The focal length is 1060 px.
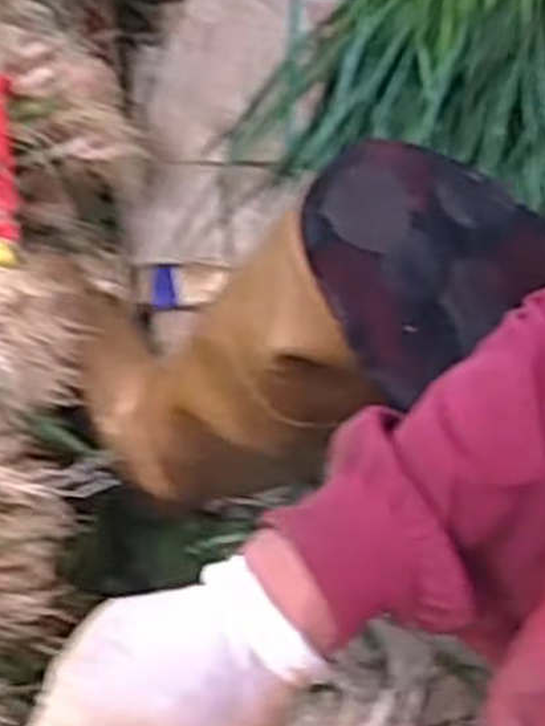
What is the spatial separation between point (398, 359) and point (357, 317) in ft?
0.099

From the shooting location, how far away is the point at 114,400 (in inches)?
32.99

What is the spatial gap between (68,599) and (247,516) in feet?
0.877

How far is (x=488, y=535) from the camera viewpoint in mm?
436

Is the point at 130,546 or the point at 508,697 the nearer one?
the point at 508,697

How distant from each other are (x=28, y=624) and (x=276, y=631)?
285mm

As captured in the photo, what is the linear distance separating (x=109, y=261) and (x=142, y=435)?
268 millimetres

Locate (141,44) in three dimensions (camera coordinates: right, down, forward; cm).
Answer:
(-15.4, -37.7, 124.2)

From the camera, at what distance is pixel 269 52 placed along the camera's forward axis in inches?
45.45

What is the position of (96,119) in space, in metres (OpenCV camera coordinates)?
(-0.154, -0.214, 0.930)

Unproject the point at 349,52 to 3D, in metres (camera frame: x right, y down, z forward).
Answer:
(0.083, -0.337, 1.123)

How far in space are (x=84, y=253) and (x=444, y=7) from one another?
498 mm

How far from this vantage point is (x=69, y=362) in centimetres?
80.6

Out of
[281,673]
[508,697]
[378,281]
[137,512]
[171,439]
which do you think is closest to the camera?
[281,673]

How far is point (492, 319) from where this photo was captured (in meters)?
0.519

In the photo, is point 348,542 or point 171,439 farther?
point 171,439

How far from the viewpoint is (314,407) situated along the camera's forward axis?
0.631 m

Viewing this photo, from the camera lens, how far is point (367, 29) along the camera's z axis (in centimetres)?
114.9

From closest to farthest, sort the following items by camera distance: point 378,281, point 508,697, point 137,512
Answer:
point 508,697 → point 378,281 → point 137,512

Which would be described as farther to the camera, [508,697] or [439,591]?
[508,697]

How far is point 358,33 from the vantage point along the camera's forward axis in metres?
1.149

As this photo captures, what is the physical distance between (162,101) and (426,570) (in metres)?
0.791

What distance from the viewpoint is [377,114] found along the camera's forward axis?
1048mm
